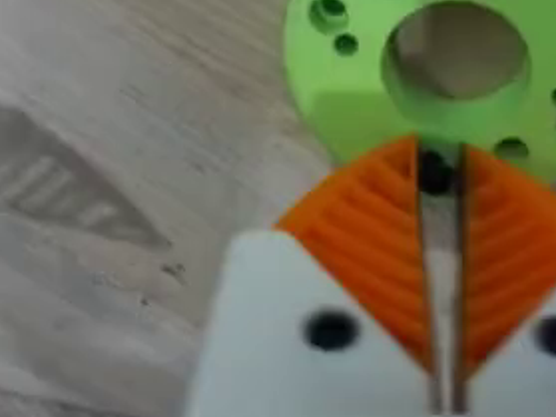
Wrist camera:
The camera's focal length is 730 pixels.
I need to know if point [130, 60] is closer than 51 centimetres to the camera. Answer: Yep.
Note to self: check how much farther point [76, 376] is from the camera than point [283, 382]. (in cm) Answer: Approx. 17.9 centimetres.
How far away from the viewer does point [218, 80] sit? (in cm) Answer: Approx. 21.6 centimetres.
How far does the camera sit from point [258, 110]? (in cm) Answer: Approx. 21.9 centimetres.
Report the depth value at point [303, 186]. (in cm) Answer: Approx. 23.2 centimetres.
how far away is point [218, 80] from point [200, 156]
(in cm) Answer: Approx. 2.8 centimetres.
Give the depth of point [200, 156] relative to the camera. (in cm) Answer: Approx. 23.5 centimetres.
